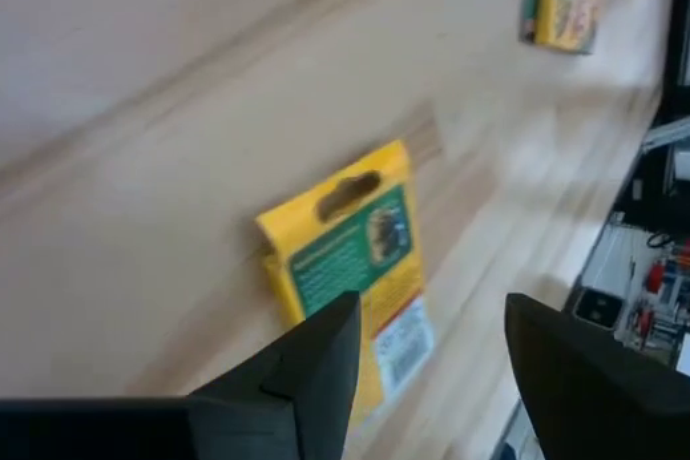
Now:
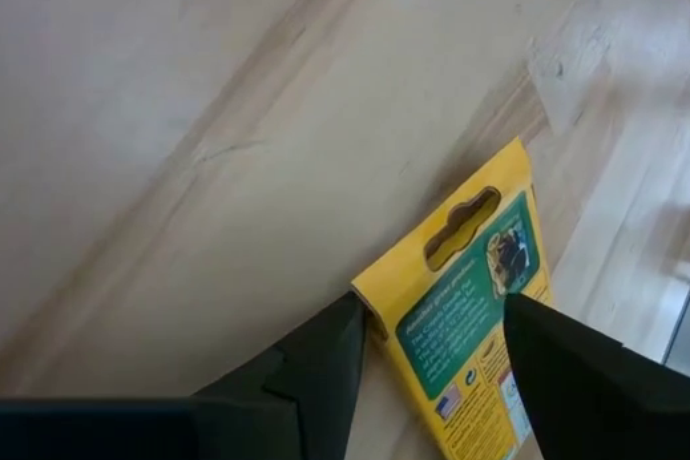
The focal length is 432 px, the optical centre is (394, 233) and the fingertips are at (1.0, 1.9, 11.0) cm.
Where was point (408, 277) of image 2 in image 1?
[300, 224]
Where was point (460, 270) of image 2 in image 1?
[345, 231]
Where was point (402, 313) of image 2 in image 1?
[292, 251]
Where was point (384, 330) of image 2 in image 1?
[278, 263]
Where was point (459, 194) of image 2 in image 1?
[350, 170]
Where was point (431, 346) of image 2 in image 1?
[315, 286]
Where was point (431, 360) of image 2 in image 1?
[313, 299]
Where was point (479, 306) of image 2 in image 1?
[358, 265]
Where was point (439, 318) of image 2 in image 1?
[324, 265]
